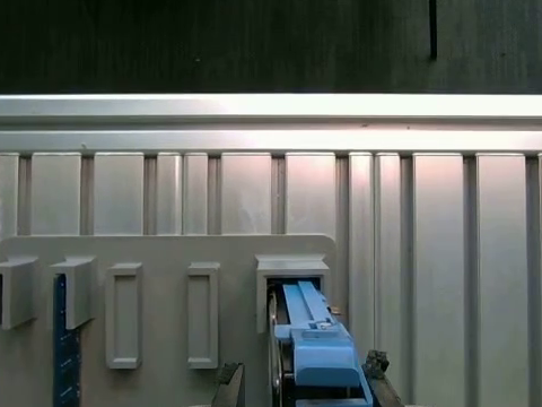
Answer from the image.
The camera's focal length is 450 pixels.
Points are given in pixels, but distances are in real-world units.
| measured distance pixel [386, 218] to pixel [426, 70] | 934 mm |
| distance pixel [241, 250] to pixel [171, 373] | 84 mm |
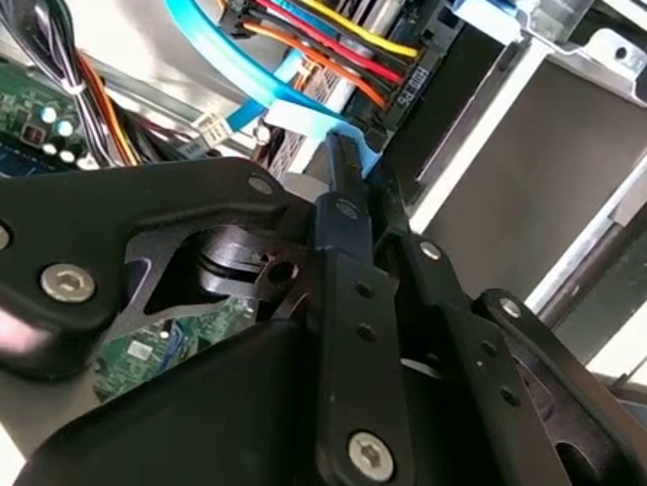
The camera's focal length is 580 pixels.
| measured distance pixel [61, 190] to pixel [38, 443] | 37 mm |
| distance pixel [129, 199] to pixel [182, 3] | 83 mm |
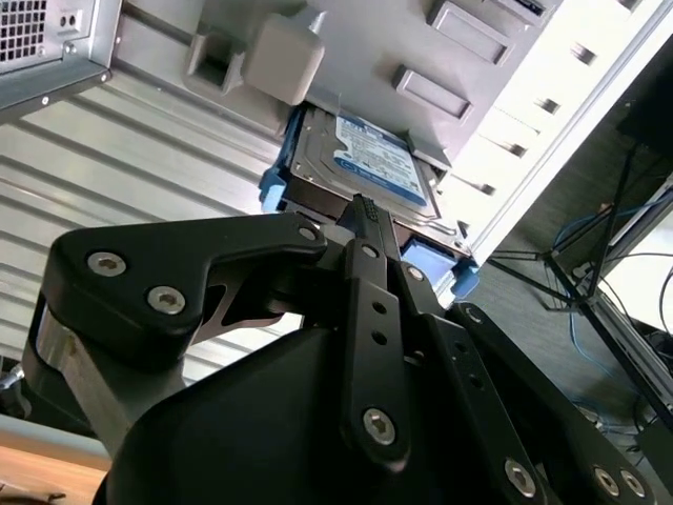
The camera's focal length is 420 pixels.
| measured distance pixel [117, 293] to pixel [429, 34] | 285 mm |
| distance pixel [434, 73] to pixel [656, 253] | 1233 mm |
